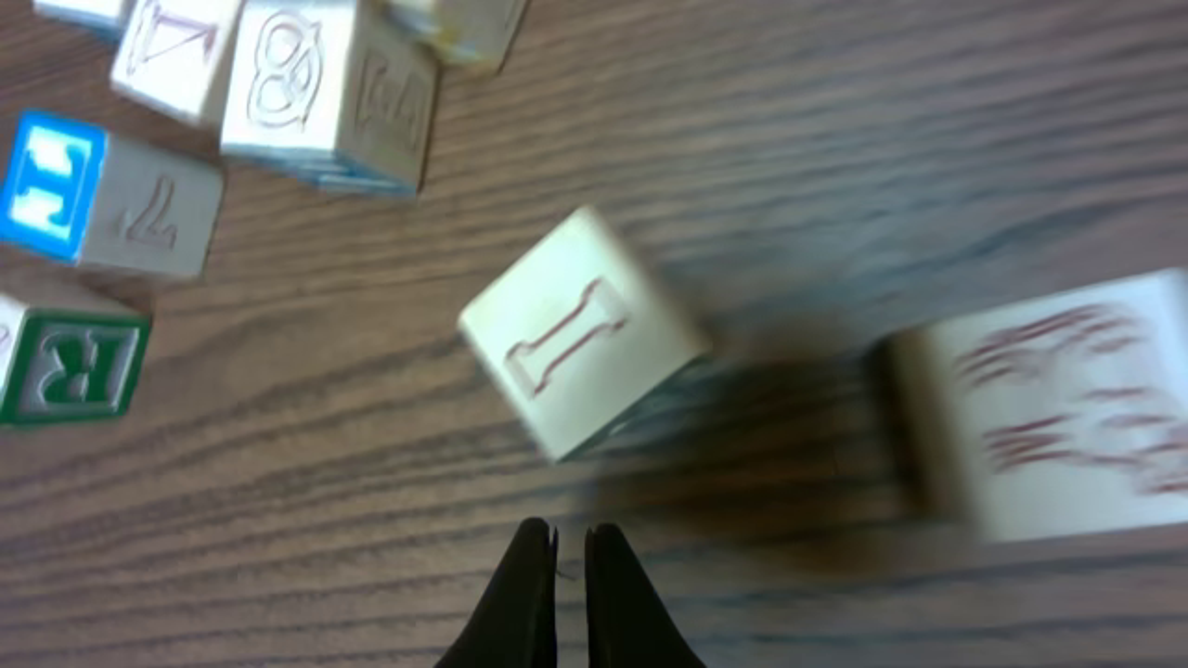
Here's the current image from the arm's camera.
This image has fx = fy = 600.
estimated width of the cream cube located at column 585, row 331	1.2 inches
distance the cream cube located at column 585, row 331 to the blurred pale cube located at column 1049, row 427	2.5 inches
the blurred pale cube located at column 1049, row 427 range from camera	3.0 inches
